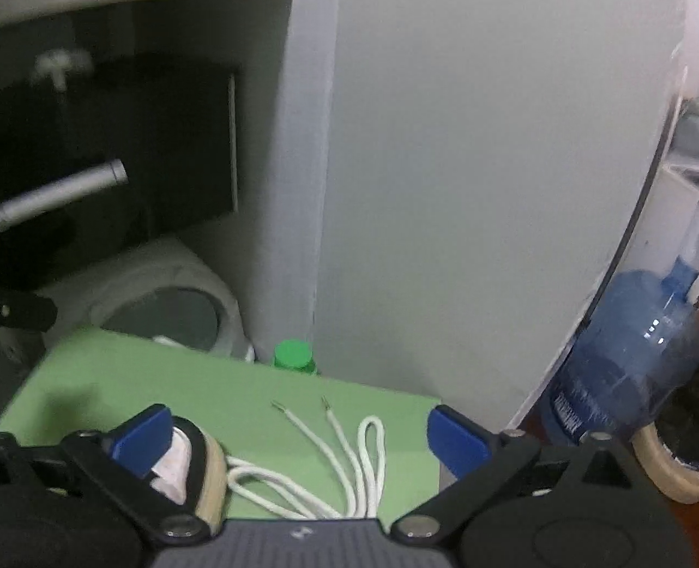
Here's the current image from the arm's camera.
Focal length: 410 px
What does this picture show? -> A robot gripper with blue pads is held over a green surface with a white cord and a shoe-like item on it, beside a large grey panel.
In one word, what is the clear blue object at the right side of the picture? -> Bottle
At what distance from the camera does the shoe seen at x=200, y=467 appear, in centimeters? Roughly is fine. Just the number. -> 25
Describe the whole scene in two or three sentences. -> A dark gripper with two blue pads reaches in from the bottom of the view, above a green surface holding a looped white cord and a dark item with a pale rim. Behind it are a large plain grey panel, a green cap and some dark and white objects on the left. A large blue plastic bottle stands on the right.
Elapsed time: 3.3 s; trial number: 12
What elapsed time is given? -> 3.3 s
Which of the two, pixel x=457, y=270 or pixel x=500, y=58, is further from the camera? -> pixel x=457, y=270
